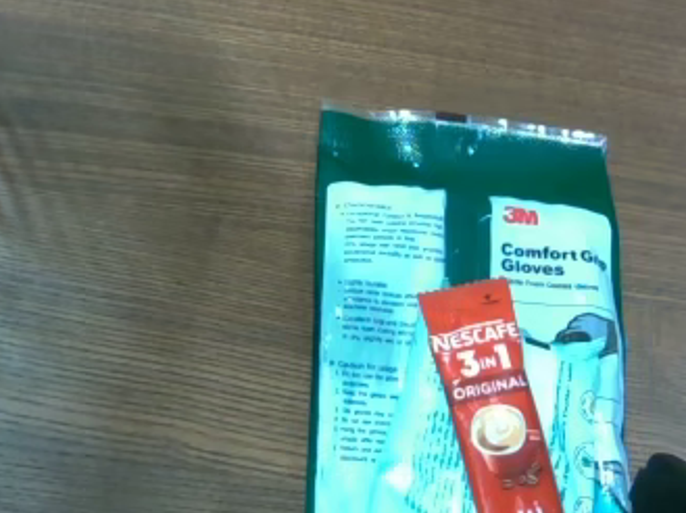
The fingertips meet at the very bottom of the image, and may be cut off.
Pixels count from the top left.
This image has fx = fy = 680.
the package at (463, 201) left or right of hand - right
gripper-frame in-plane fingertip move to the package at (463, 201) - right: 3.0 inches, down: 1.4 inches
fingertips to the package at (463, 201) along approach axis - 8.0 inches
